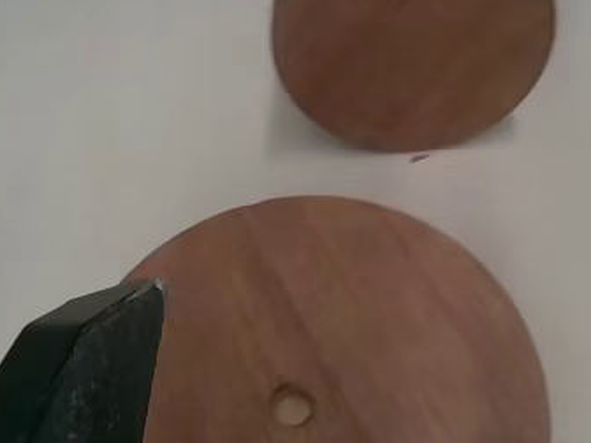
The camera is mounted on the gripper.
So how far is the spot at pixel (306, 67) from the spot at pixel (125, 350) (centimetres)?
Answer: 14.4 centimetres.
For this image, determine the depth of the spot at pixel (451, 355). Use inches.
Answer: 7.5 inches.
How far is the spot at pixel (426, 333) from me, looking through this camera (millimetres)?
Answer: 195 millimetres.
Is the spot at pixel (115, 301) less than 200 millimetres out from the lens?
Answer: Yes.
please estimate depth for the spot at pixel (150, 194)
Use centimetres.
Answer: 25.2 centimetres.
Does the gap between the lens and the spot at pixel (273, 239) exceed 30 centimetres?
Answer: No.
